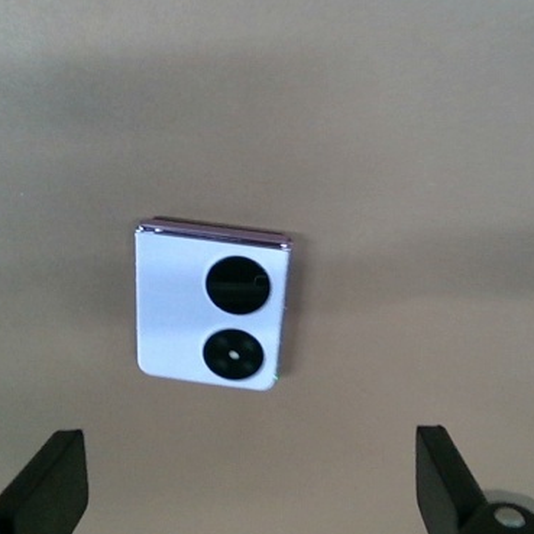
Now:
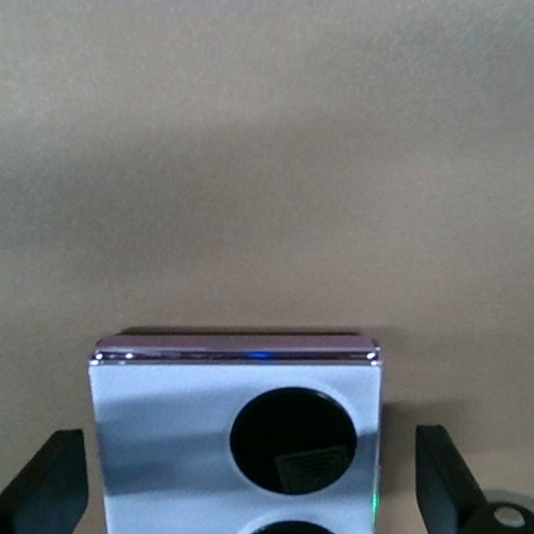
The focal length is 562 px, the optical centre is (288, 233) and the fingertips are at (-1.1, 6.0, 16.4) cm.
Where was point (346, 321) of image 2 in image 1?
[277, 227]
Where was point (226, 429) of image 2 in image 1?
[204, 276]
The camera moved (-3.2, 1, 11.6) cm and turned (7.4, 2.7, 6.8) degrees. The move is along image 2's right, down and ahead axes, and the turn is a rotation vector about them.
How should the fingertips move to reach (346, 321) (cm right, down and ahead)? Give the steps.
Same point in image 1: (277, 227)
Lens distortion: small
With the camera's turn undone = (277, 227) rotated by (-7.4, -2.7, -6.8) degrees = (254, 303)
Disparity in x = 254 − 346 = -92 px
Pixels from centre = 254 − 288 = -34 px
Depth = (focal length × move right − pixels from centre × move ahead) / disparity = (562 × (-3.2) − (-34) × 11.6) / (-92) = (-1798.4 − (-394.4)) / (-92) = -1404 / (-92) = 15.3 cm
Right of the camera = (x − centre x) × depth / focal length = (346 − 288) × 15.3 / 562 = 1.6 cm
Down from the camera = (y − centre y) × depth / focal length = (321 − 233) × 15.3 / 562 = 2.4 cm
Offset = (right, down, depth) − fingertips = (1.6, 2.4, 15.3) − (-1.1, 6.0, 16.4) = (2.7, -3.6, -1.1) cm
Between the fingers? no
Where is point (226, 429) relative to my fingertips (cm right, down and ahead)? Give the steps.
Same point in image 1: (204, 276)
Lens distortion: small
With the camera's turn undone = (204, 276) rotated by (-7.4, -2.7, -6.8) degrees = (185, 362)
Disparity in y = 362 − 429 = -67 px
Pixels from centre = 362 − 233 = 129 px
Depth = (focal length × move down − pixels from centre × move ahead) / disparity = (562 × 1 − 129 × 11.6) / (-67) = (562 − 1496.4) / (-67) = -934.4 / (-67) = 13.9 cm
Right of the camera = (x − centre x) × depth / focal length = (226 − 288) × 13.9 / 562 = -1.5 cm
Down from the camera = (y − centre y) × depth / focal length = (429 − 233) × 13.9 / 562 = 4.8 cm
Offset = (right, down, depth) − fingertips = (-1.5, 4.8, 13.9) − (-1.1, 6.0, 16.4) = (-0.4, -1.2, -2.5) cm
Between the fingers? maybe
